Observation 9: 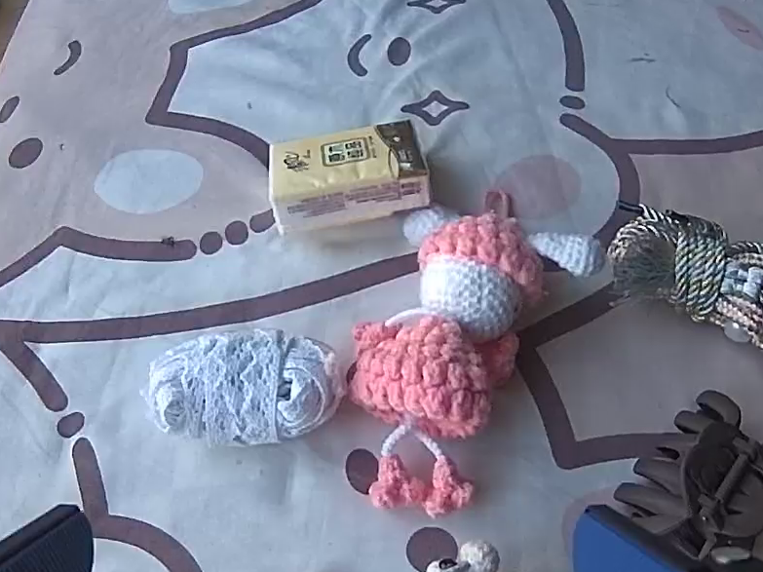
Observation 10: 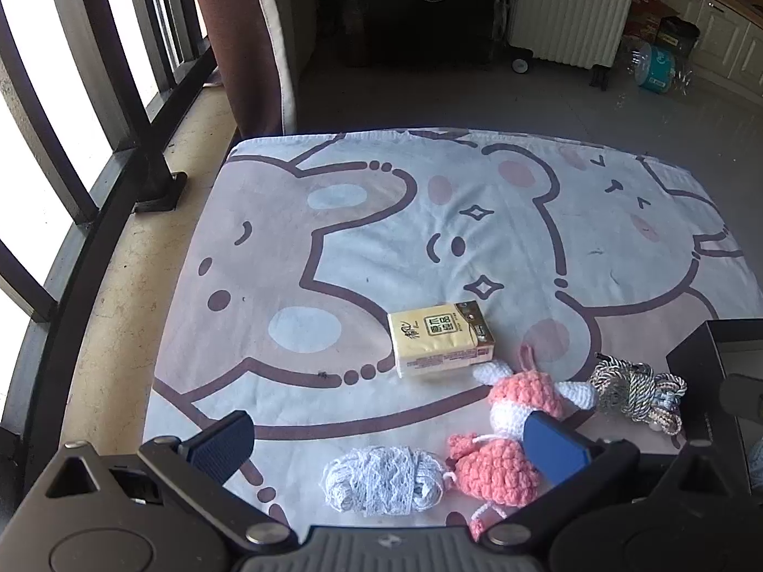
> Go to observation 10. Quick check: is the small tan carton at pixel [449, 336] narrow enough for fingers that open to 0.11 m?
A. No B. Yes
B.
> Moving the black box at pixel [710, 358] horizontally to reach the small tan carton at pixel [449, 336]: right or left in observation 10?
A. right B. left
B.
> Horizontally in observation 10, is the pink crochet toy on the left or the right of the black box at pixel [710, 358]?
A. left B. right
A.
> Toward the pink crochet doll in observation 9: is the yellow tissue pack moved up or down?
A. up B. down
B.
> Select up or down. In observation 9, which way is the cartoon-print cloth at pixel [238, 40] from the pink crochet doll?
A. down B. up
B.
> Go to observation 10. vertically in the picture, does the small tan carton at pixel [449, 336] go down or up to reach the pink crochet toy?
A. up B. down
B.
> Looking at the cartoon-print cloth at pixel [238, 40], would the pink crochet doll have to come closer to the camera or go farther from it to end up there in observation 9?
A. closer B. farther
B.
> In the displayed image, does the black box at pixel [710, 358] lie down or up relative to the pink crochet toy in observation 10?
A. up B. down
A.
